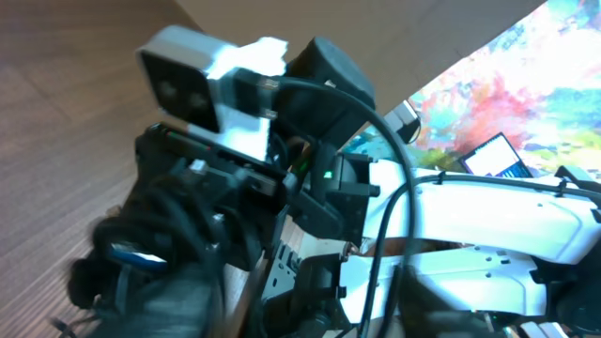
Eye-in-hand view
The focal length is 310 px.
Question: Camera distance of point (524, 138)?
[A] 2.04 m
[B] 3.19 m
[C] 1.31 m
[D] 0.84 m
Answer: A

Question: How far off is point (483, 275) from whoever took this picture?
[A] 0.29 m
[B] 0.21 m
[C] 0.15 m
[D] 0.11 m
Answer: A

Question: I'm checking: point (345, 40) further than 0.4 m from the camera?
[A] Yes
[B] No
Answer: A

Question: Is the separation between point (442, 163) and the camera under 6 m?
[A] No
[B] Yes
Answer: B

